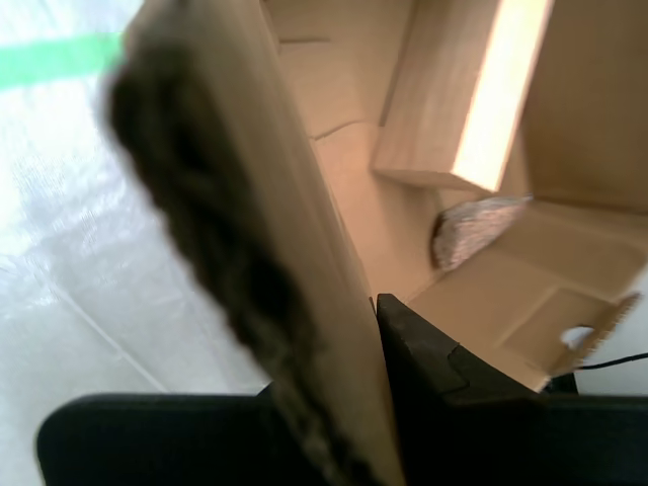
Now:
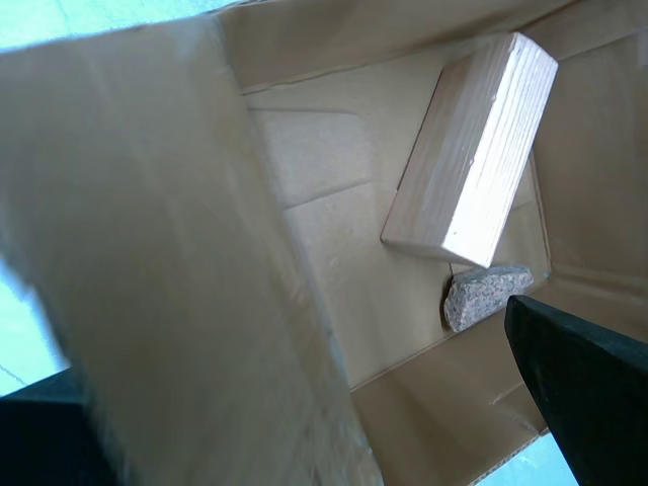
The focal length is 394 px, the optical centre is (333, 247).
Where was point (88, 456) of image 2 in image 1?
on the gripper
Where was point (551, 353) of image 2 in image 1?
on the gripper
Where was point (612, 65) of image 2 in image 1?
out of view
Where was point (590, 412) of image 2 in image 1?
on the gripper
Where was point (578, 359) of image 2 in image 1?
on the gripper
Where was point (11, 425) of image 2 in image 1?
on the gripper
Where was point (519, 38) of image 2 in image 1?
out of view
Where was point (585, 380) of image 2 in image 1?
on the gripper
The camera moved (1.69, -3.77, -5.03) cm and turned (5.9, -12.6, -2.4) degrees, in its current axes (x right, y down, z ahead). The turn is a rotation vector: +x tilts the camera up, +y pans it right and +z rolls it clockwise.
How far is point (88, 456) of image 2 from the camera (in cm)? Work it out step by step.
In image 1: it moves with the camera, so can't triangulate
Depth ≈ 5.2 cm
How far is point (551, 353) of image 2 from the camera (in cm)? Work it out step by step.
In image 1: it moves with the camera, so can't triangulate
Depth ≈ 8.5 cm
